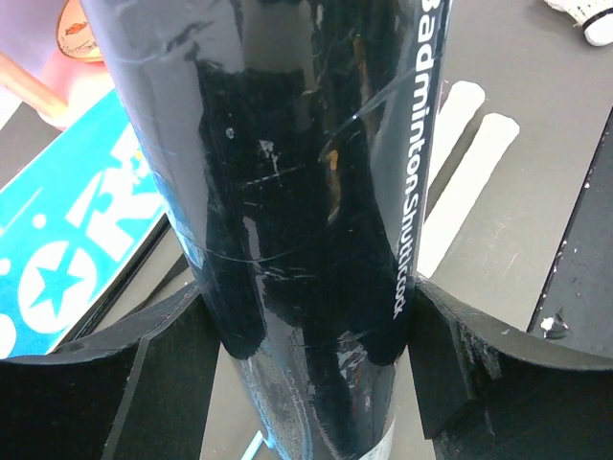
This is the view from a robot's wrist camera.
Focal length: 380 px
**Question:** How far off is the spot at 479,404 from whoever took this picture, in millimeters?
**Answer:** Around 78 mm

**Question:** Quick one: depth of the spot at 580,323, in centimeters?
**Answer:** Around 26.8 cm

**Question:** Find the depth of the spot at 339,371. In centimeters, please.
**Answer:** Around 10.9 cm

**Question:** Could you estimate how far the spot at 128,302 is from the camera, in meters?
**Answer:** Around 0.376 m

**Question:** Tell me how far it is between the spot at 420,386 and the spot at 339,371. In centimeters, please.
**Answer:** Around 3.2 cm

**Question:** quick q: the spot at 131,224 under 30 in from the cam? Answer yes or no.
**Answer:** Yes

